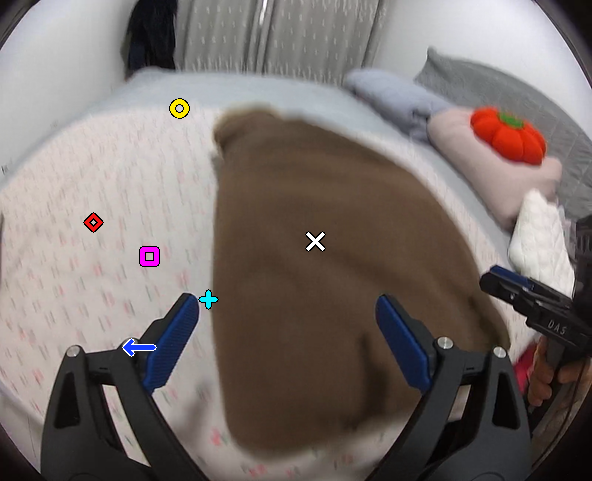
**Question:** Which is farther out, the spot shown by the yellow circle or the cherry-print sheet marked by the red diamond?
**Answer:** The spot shown by the yellow circle.

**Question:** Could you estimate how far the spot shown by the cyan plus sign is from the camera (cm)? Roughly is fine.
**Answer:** ~19cm.

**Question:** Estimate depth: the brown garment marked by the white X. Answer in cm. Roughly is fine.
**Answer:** ~16cm.

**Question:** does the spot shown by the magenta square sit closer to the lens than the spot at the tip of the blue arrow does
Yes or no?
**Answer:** No.

